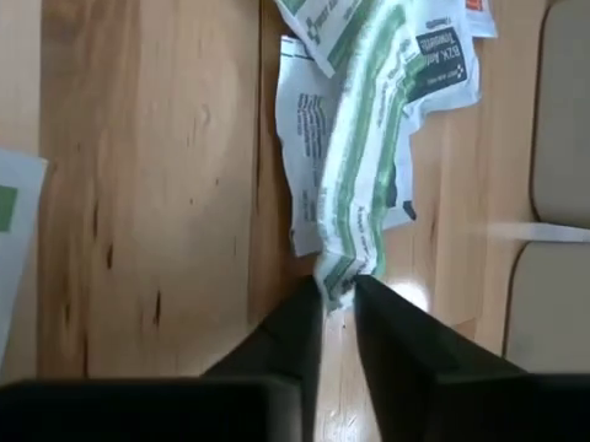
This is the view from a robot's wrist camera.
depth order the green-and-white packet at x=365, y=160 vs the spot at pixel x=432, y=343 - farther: the green-and-white packet at x=365, y=160
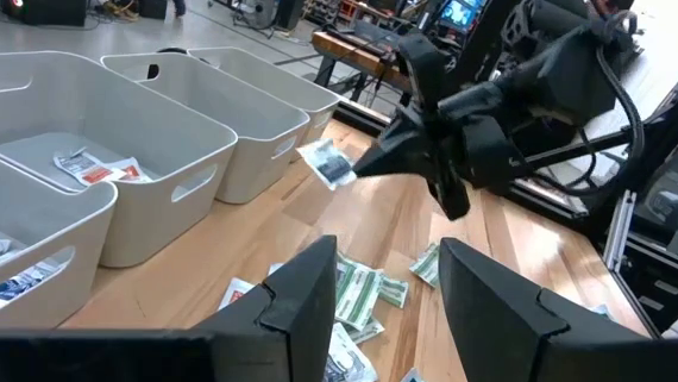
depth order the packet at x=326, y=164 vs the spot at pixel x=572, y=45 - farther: the packet at x=326, y=164
